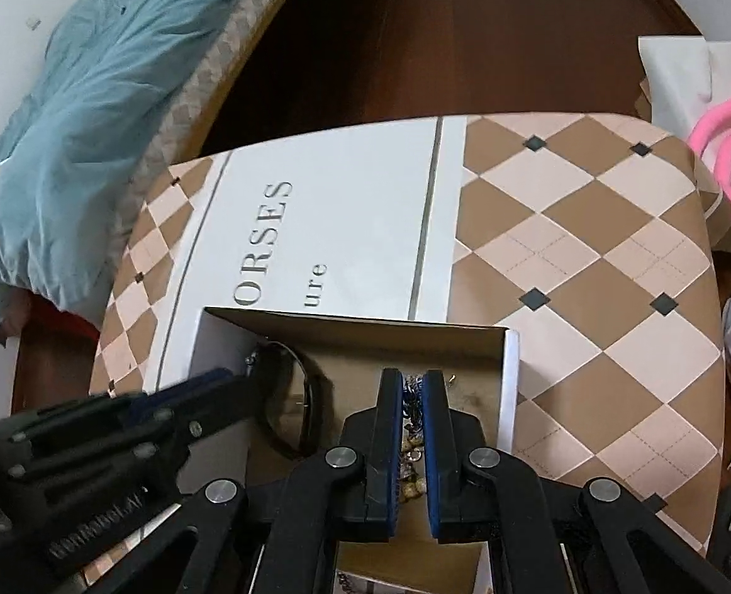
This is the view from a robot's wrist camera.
Between the spot at column 326, row 362 and the spot at column 346, row 118, which is nearer the lens?
spot at column 326, row 362
depth from camera for the spot at column 492, row 242
[mm] Leave out the unit.
239
How much distance lies between the spot at column 346, row 118 and the spot at column 326, row 362, point to point, in mm? Leave out the unit.
892
what depth is the spot at column 418, row 517 at
[mm] Leave out the unit.
195
ok so the spot at column 180, row 329 and the spot at column 334, row 88, which one is further away from the camera in this shot
spot at column 334, row 88
The spot at column 294, row 382 — depth, in mm? Leave out the unit.
258
Length of the straight line joining the spot at column 180, row 329 and the spot at column 418, row 517, in mm? Leave out the unit.
252
